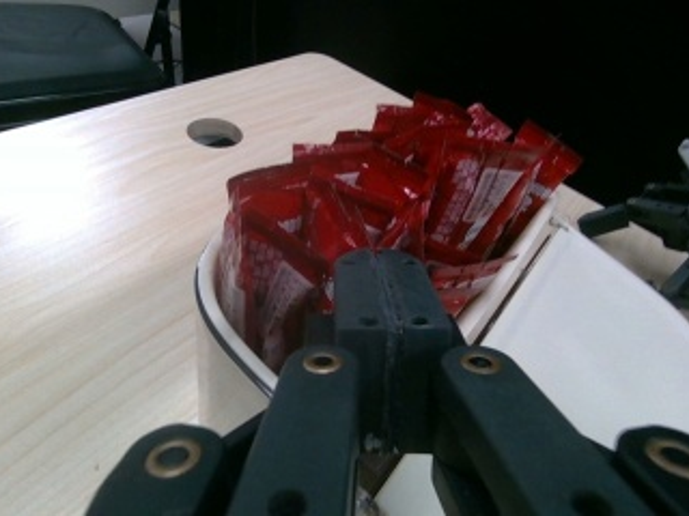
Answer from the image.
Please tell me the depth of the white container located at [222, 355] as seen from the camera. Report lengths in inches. 4.5
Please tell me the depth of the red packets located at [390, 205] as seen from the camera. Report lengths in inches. 5.3
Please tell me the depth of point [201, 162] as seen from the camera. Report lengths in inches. 15.1
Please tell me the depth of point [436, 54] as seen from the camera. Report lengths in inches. 45.2
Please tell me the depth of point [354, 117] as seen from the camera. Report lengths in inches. 20.0
